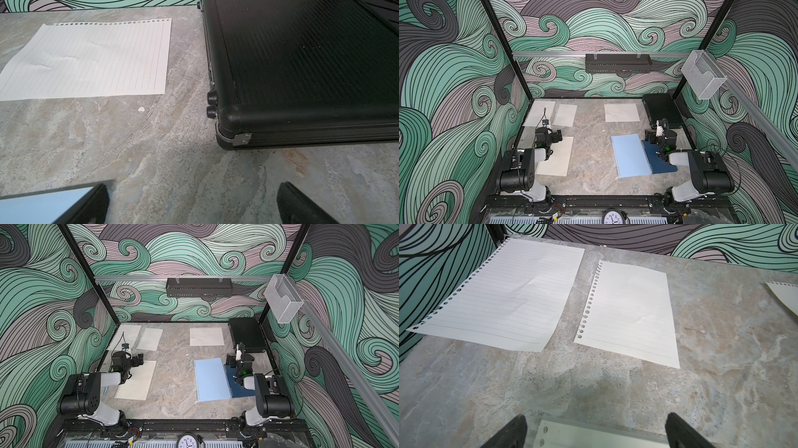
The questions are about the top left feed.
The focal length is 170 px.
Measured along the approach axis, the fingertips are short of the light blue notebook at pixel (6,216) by 2.6 cm.
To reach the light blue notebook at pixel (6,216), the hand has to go left.
